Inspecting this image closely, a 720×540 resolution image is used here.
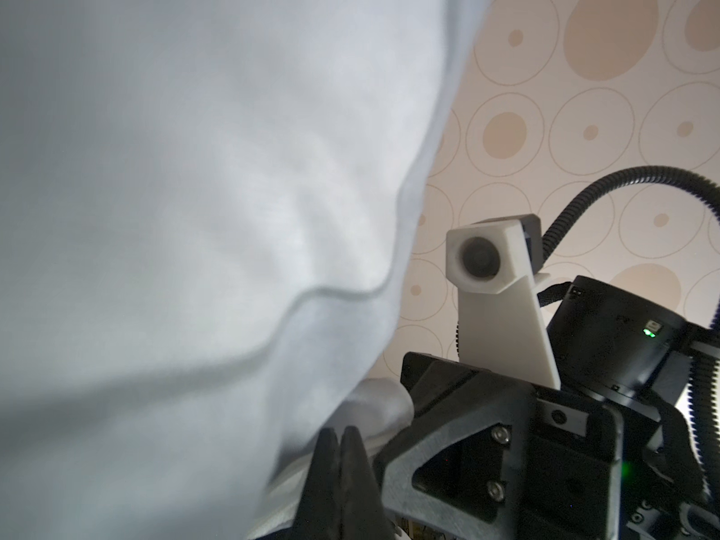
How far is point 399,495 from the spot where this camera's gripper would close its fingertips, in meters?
0.04

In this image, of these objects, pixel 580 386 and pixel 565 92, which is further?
pixel 565 92

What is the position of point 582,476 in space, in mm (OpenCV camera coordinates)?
(93, 81, 135)

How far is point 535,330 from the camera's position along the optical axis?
160mm

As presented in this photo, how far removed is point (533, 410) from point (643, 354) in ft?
0.31

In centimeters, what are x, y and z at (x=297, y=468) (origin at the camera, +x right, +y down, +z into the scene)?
(-2.0, 5.7, 9.3)

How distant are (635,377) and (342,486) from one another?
0.673 ft

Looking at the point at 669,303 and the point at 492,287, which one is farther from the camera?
the point at 669,303

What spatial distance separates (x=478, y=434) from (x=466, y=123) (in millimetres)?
405

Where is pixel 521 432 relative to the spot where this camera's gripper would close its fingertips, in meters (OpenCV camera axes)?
(0.079, 0.019, 0.047)

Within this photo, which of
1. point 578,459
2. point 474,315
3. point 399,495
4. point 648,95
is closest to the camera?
point 399,495

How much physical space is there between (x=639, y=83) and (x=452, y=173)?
0.24 metres

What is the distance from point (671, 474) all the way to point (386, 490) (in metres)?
0.19

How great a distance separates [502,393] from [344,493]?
9.7 centimetres

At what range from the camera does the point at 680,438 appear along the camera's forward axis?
0.620ft

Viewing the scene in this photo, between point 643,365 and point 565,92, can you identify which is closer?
point 643,365

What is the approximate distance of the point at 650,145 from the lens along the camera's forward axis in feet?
1.40

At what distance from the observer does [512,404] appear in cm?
14.1

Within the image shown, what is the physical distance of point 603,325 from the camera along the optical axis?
0.657 ft

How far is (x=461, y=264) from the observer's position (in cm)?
17.1

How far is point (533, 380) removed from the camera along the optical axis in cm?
16.6

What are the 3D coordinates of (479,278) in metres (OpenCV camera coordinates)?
(0.063, 0.004, 0.167)

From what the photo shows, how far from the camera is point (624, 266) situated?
1.526ft

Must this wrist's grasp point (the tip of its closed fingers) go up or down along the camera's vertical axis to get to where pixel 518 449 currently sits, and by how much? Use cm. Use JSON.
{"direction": "down", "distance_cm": 2.6}

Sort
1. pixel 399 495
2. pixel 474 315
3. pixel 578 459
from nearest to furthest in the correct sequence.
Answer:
pixel 399 495 < pixel 578 459 < pixel 474 315

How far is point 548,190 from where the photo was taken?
0.45 metres
